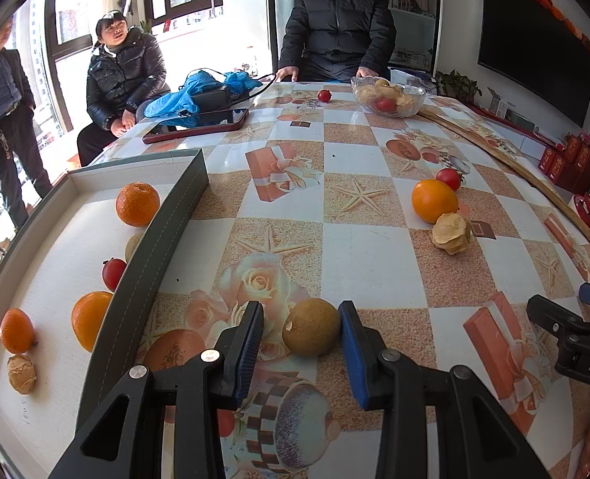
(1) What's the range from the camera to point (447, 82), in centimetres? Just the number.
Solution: 143.4
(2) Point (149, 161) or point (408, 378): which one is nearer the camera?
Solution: point (408, 378)
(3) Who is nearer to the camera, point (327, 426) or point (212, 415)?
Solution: point (212, 415)
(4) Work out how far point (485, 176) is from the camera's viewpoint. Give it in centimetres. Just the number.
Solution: 22.5
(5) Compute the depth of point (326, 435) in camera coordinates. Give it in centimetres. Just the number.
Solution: 8.3
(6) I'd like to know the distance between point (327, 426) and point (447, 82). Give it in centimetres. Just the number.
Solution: 229.8
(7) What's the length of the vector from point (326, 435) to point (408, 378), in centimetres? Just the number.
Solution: 5.3
